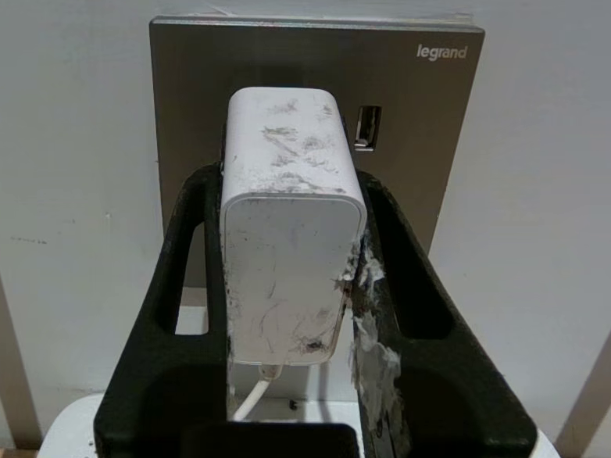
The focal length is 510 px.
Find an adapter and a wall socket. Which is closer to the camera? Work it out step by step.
Adapter: pixel (288, 230), depth ≈ 10.1 cm
Wall socket: pixel (419, 97), depth ≈ 14.7 cm
Depths: 10.1 < 14.7
Closer to the camera: adapter
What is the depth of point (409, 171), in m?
0.16
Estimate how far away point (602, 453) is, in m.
0.23
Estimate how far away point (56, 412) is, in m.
0.23
